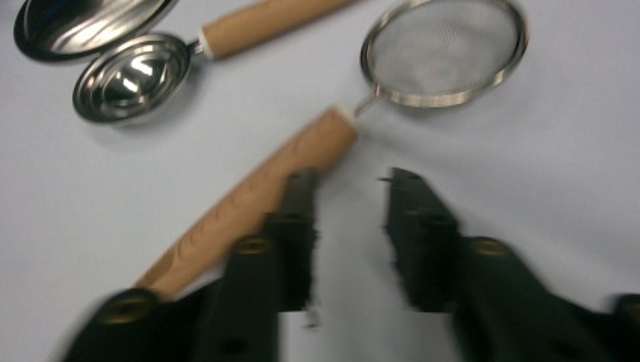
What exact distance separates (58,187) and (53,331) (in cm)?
7.9

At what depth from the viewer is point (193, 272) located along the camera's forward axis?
0.132 metres

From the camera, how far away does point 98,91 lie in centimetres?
19.5

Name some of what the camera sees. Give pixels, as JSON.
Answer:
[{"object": "mesh", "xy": [441, 49]}]

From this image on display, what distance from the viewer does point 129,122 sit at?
0.597 feet

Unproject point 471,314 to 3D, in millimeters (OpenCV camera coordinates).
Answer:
(28, 25, 61)

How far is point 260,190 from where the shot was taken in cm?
13.4

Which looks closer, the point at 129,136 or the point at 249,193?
the point at 249,193

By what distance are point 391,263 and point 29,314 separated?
17.1cm

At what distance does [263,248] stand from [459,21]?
17.7 centimetres

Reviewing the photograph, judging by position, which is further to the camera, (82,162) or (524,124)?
(82,162)

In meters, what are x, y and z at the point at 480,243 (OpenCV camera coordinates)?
(0.035, 0.014, 0.072)

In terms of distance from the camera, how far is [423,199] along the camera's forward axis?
0.084 m

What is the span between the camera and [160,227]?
0.534 ft

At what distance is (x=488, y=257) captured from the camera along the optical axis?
67 mm

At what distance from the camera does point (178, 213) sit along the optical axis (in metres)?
0.164

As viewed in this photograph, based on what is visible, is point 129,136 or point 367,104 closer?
point 367,104

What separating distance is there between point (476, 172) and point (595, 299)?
62mm
